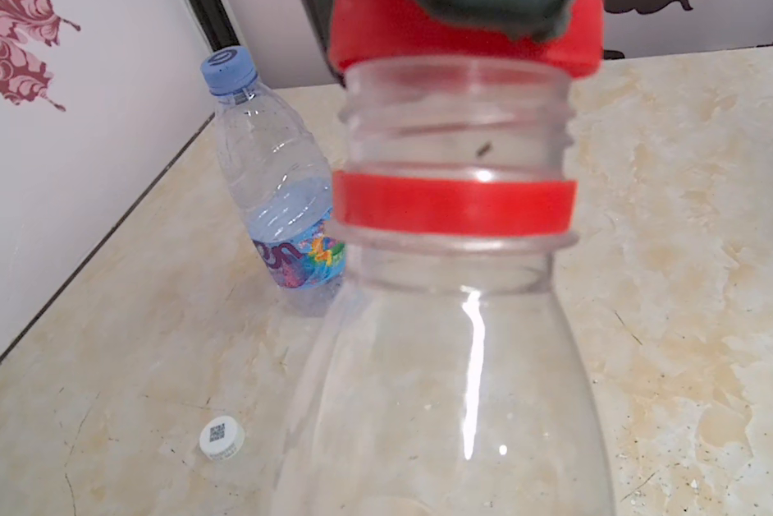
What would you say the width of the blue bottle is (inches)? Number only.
2.7

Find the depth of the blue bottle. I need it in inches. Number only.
15.3

